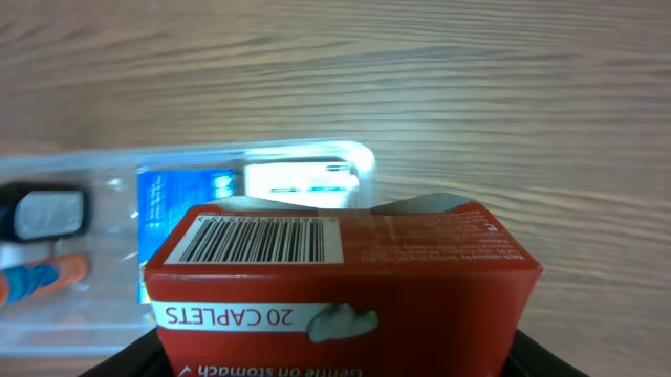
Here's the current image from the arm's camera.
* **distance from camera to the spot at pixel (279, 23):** 31.7cm
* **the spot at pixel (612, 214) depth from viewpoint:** 28.9cm
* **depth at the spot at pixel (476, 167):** 29.9cm
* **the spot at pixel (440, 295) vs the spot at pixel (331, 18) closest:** the spot at pixel (440, 295)
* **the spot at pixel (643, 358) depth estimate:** 28.4cm
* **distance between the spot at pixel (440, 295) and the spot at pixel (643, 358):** 36.0cm
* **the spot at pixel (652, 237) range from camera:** 28.5cm
